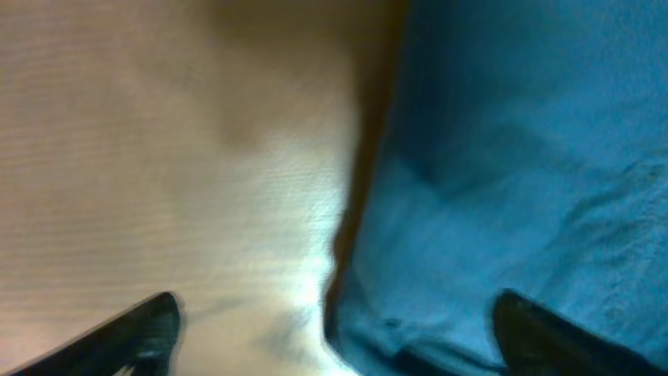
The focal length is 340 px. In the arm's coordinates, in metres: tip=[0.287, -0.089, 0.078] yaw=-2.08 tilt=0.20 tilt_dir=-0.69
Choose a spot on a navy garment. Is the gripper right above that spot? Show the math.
Navy garment: at (518, 203)
Spot straight below the gripper: (328, 209)
Offset right in the picture ≈ 0.099 m
Offset up in the picture ≈ 0.006 m
Picture right, in the arm's axes = (cos(yaw), sin(yaw)) = (cos(-2.08), sin(-2.08)) = (-0.487, -0.873)
Picture up, in the arm's axes = (-sin(yaw), cos(yaw)) = (0.873, -0.487)
Move = offset right × picture right + offset up × picture up = 0.099 × (-0.487, -0.873) + 0.006 × (0.873, -0.487) = (-0.043, -0.089) m
New position = tip + move = (0.287, -0.089) + (-0.043, -0.089) = (0.244, -0.178) m
Length of the move = √((-0.043)² + (-0.089)²) = 0.099 m
Lined up (within 0.02 m)? 0.099 ≥ 0.02, so no
